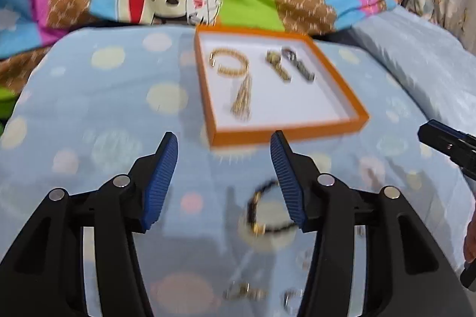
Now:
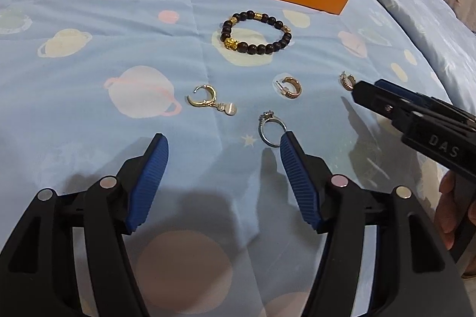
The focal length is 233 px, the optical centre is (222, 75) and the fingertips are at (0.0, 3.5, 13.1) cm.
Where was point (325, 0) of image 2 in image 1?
[345, 128]
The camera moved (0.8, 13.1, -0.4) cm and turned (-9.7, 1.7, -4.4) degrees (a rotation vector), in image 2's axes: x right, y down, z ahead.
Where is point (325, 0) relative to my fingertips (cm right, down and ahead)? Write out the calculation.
Same point in image 1: (345, 128)
Lens distortion: too large to triangulate
Depth ≈ 27.2 cm
Right of the camera ≈ 13.4 cm
Down from the camera ≈ -9.8 cm
Offset = (right, down, depth) − fingertips = (13.4, -9.8, 27.2) − (0.0, 3.5, 13.1) = (13.4, -13.3, 14.1) cm
If I closed now, would that point be between the fingertips? no
